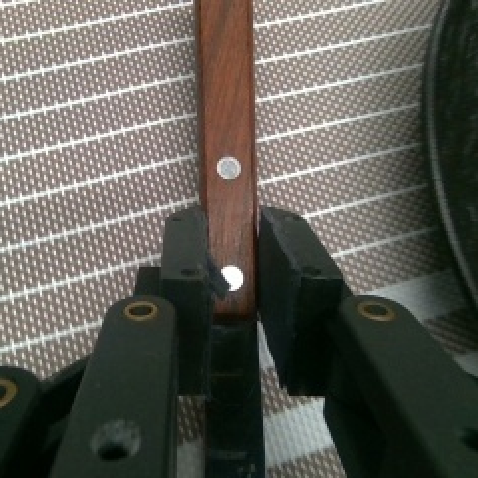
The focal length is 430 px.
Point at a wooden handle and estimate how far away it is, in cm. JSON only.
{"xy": [218, 150], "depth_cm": 9.6}
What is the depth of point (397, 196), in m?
0.124
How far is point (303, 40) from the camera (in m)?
0.135
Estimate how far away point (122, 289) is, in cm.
11.4
